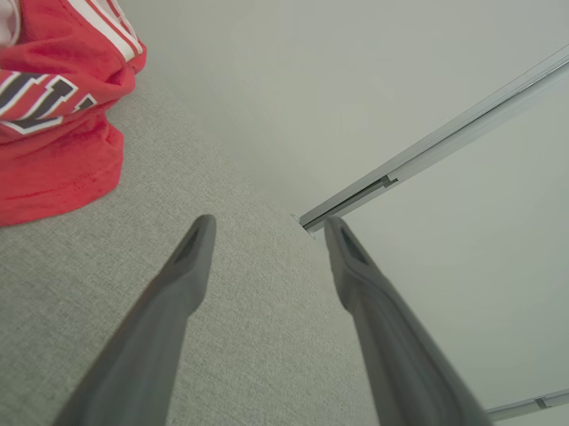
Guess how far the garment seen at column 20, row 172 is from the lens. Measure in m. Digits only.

0.160

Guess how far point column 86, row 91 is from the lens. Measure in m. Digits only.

0.165

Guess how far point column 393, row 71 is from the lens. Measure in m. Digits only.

0.594

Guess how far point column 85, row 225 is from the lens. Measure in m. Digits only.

0.185

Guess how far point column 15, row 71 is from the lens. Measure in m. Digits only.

0.146

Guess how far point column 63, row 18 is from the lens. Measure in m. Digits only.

0.159

